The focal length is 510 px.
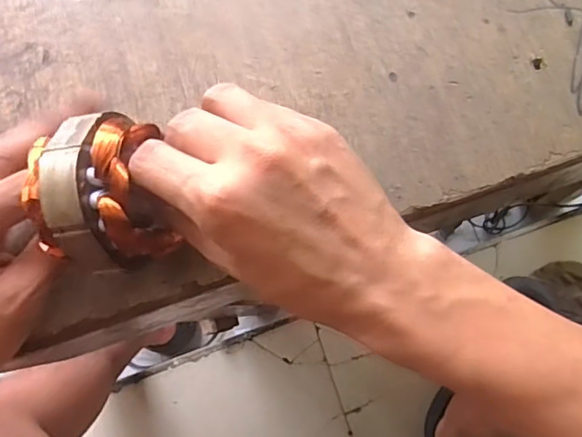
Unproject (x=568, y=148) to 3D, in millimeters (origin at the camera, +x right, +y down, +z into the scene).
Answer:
(162, -40, 270)

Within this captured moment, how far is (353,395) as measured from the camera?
74.7 cm

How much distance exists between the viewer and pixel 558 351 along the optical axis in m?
0.210

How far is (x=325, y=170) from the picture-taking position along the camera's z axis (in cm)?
21.5

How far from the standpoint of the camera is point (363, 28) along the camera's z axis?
0.307m

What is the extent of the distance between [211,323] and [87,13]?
1.643ft

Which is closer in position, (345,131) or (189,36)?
(345,131)

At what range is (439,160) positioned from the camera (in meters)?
0.285

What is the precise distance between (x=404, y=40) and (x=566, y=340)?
7.63 inches

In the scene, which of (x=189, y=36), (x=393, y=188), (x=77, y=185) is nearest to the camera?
(x=77, y=185)

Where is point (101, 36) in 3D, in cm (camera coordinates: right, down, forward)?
(-11.5, -11.5, 34.0)

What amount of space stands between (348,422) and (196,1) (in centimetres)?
61.0

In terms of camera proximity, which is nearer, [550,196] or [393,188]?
[393,188]

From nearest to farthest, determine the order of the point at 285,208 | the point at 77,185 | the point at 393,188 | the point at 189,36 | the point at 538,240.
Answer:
the point at 285,208 → the point at 77,185 → the point at 393,188 → the point at 189,36 → the point at 538,240

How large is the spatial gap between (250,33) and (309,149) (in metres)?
0.141

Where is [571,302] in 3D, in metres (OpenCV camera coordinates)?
(0.410, 0.122, 0.688)

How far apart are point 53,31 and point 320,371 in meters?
0.568

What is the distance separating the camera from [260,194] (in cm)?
20.2

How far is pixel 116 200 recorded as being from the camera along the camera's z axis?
23.7 cm

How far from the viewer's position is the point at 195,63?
1.069 ft

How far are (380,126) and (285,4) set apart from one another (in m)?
0.101

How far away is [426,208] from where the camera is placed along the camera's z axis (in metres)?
0.283

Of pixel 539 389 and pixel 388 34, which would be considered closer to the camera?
pixel 539 389
